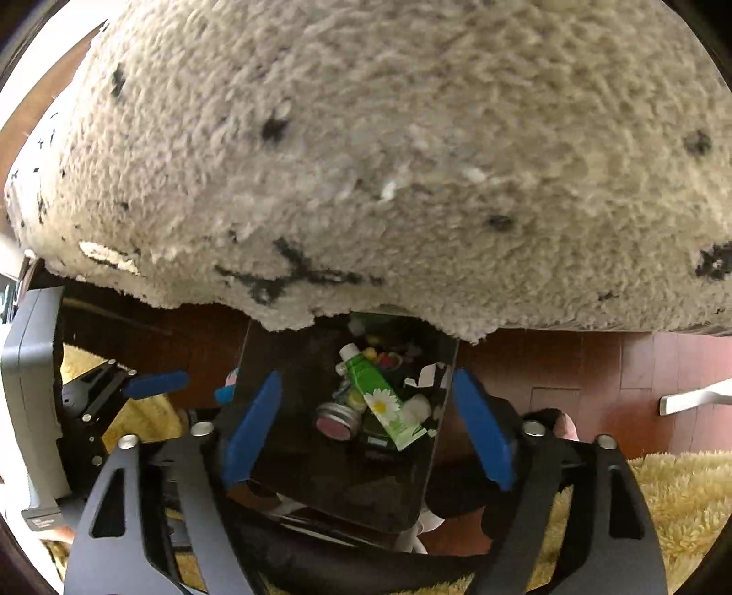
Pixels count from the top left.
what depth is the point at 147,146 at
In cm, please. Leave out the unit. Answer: 6.2
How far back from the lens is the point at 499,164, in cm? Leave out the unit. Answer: 5.3
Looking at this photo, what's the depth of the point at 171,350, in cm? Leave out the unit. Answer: 60.6
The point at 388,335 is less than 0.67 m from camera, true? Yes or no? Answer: yes
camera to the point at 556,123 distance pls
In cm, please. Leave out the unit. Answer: 3.7
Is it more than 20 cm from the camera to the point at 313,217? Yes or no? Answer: no
